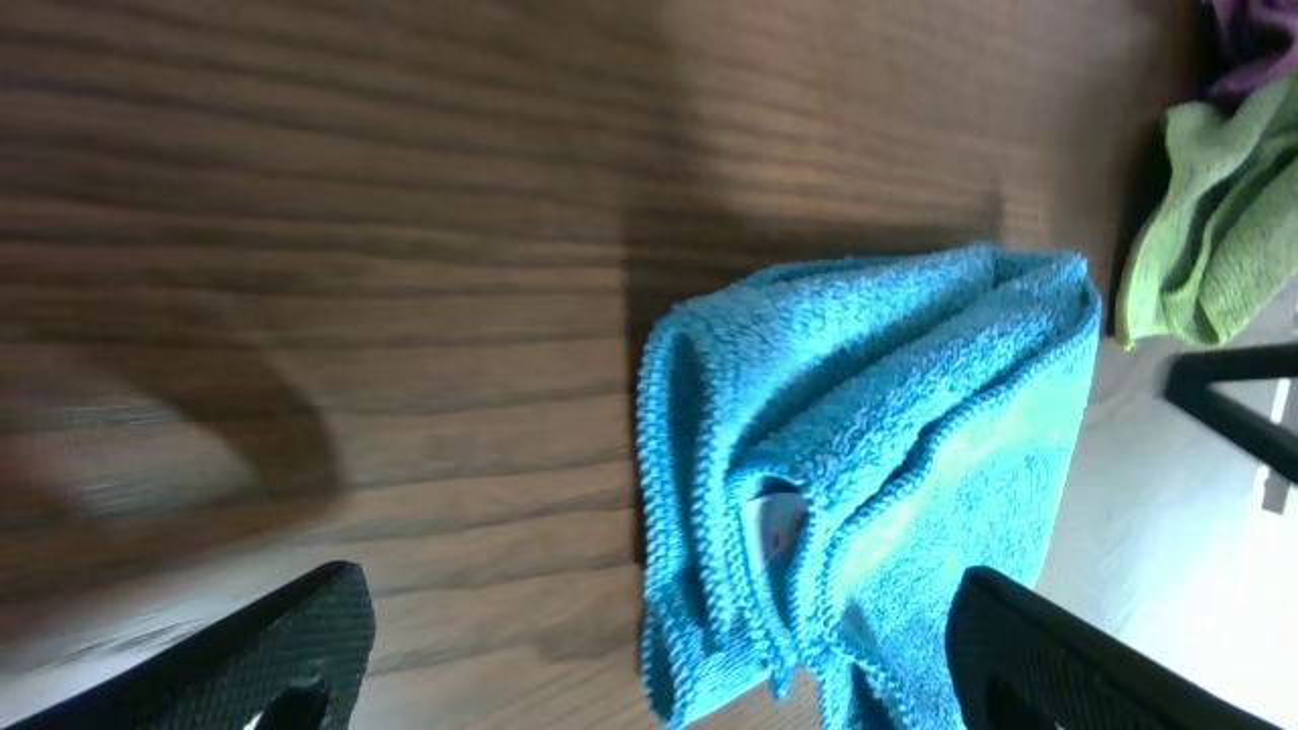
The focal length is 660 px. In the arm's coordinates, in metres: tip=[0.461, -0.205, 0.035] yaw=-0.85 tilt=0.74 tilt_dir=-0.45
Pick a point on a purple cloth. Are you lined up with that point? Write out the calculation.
Purple cloth: at (1254, 33)
Spot straight below the gripper: (506, 507)
Error right in the image ≈ 0.385 m
Error up in the image ≈ 0.153 m
Image right, in the arm's axes = (cos(yaw), sin(yaw)) = (cos(-0.85), sin(-0.85)) = (0.660, -0.751)
Image up, in the arm's axes = (-sin(yaw), cos(yaw)) = (0.751, 0.660)
Move = error right × image right + error up × image up = 0.385 × (0.660, -0.751) + 0.153 × (0.751, 0.660) = (0.369, -0.188) m
Target = tip + move = (0.461, -0.205) + (0.369, -0.188) = (0.830, -0.393) m
Distance to move = √(0.369² + (-0.188)²) = 0.414 m
Lined up (within 0.02 m)? 0.414 ≥ 0.02, so no
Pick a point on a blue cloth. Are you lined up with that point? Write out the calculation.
Blue cloth: at (867, 384)
Spot straight below the gripper: (506, 507)
Error right in the image ≈ 0.072 m
Error up in the image ≈ 0.020 m
Image right, in the arm's axes = (cos(yaw), sin(yaw)) = (cos(-0.85), sin(-0.85)) = (0.660, -0.751)
Image up, in the arm's axes = (-sin(yaw), cos(yaw)) = (0.751, 0.660)
Move = error right × image right + error up × image up = 0.072 × (0.660, -0.751) + 0.020 × (0.751, 0.660) = (0.063, -0.041) m
Target = tip + move = (0.461, -0.205) + (0.063, -0.041) = (0.524, -0.246) m
Distance to move = √(0.063² + (-0.041)²) = 0.075 m
Lined up (within 0.02 m)? 0.075 ≥ 0.02, so no
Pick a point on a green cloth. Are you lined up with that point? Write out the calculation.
Green cloth: at (1213, 254)
Spot straight below the gripper: (506, 507)
Error right in the image ≈ 0.385 m
Error up in the image ≈ 0.048 m
Image right, in the arm's axes = (cos(yaw), sin(yaw)) = (cos(-0.85), sin(-0.85)) = (0.660, -0.751)
Image up, in the arm's axes = (-sin(yaw), cos(yaw)) = (0.751, 0.660)
Move = error right × image right + error up × image up = 0.385 × (0.660, -0.751) + 0.048 × (0.751, 0.660) = (0.290, -0.257) m
Target = tip + move = (0.461, -0.205) + (0.290, -0.257) = (0.751, -0.462) m
Distance to move = √(0.290² + (-0.257)²) = 0.387 m
Lined up (within 0.02 m)? 0.387 ≥ 0.02, so no
